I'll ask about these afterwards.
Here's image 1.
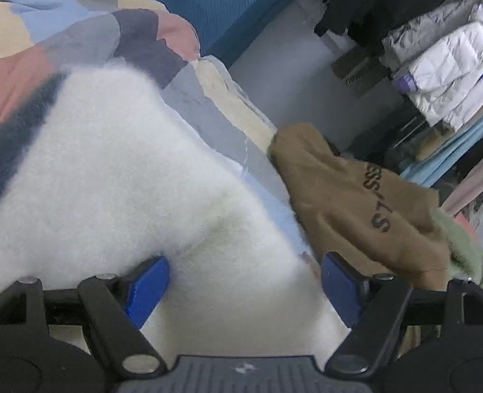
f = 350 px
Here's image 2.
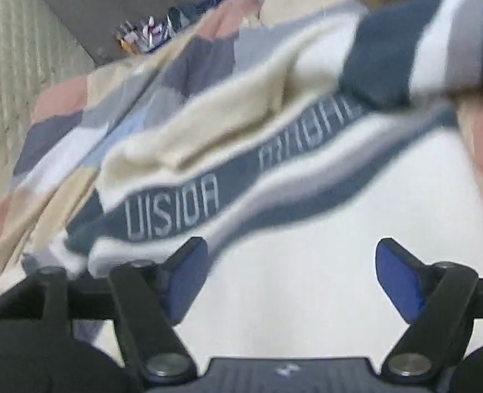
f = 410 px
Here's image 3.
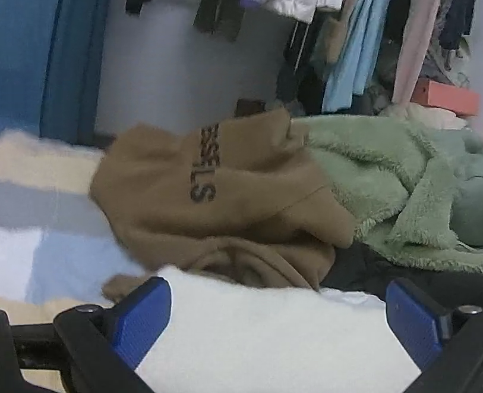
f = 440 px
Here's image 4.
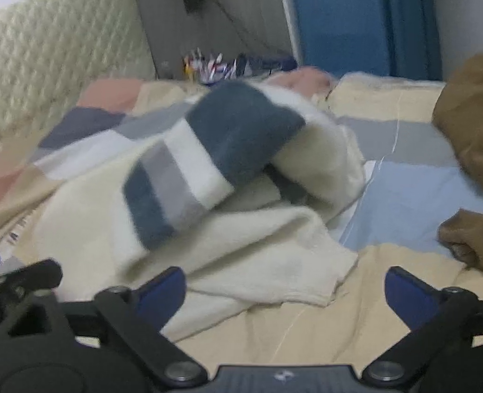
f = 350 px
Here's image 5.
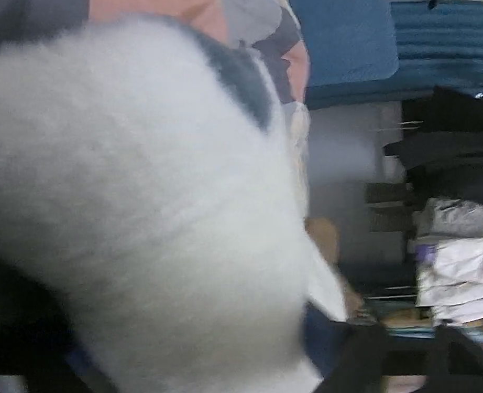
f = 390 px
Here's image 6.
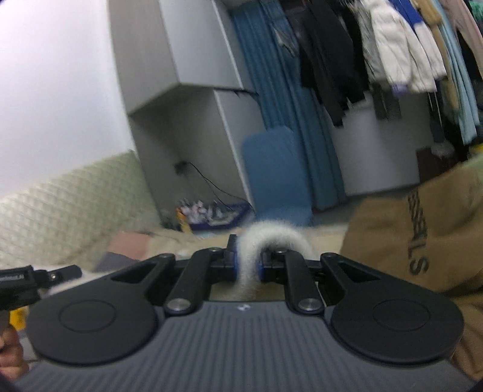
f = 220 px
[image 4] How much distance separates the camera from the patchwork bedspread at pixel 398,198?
approximately 36.6 cm
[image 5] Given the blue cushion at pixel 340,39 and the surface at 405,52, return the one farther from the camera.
the surface at 405,52
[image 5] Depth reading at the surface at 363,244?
approximately 218.6 cm
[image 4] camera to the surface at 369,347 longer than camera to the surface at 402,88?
nope
